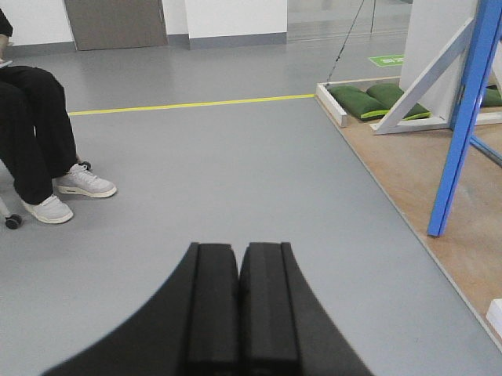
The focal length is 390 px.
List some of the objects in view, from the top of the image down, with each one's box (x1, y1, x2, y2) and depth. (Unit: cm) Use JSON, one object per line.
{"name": "gray door", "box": [65, 0, 167, 50], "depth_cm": 389.4}
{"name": "blue metal post", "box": [427, 0, 502, 237], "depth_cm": 100.9}
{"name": "white wooden frame", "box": [316, 18, 502, 135], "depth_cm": 205.1}
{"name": "green cushion", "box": [366, 83, 431, 120], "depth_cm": 235.1}
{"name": "green cushion", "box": [328, 85, 388, 121], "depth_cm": 227.7}
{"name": "white sneaker", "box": [56, 164, 117, 198], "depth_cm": 171.8}
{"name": "white sneaker", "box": [22, 195, 74, 224], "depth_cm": 157.5}
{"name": "white box", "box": [486, 298, 502, 337], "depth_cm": 104.6}

